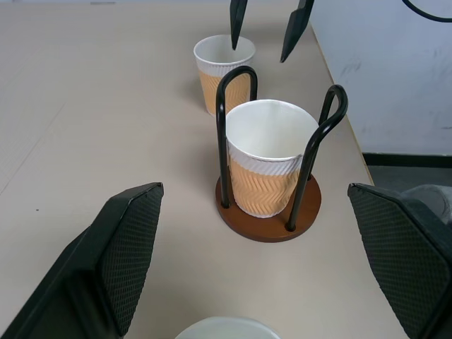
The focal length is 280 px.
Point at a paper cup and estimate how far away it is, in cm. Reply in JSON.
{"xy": [269, 132], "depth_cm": 25.3}
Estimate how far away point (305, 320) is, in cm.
21.4
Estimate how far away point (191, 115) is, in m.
0.373
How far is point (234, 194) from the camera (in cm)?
25.6
